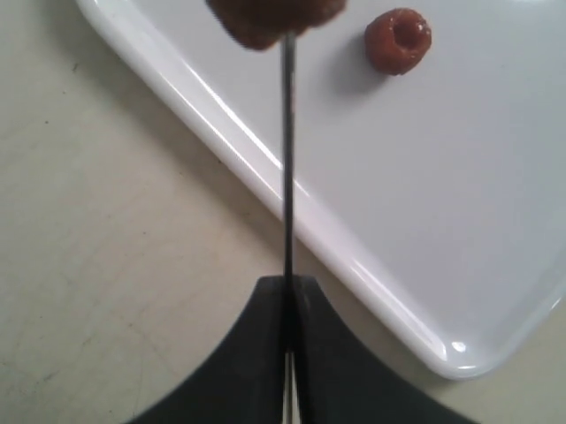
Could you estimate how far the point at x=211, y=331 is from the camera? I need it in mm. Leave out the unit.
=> 187
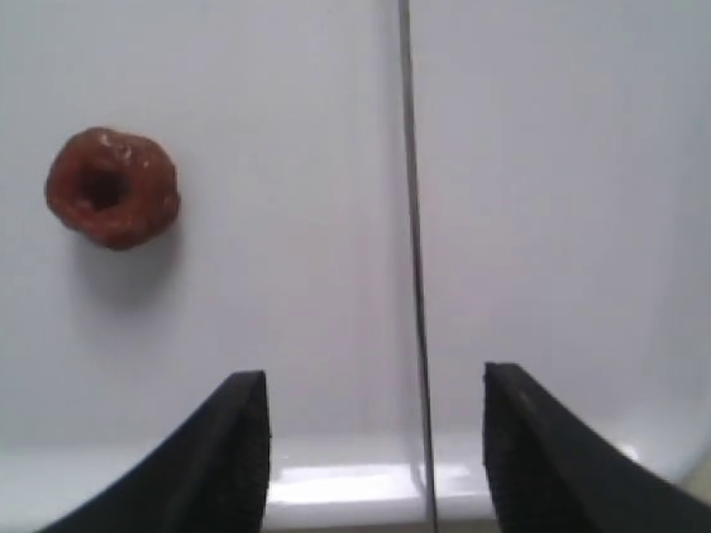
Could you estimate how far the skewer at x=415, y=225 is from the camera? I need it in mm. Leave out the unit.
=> 149
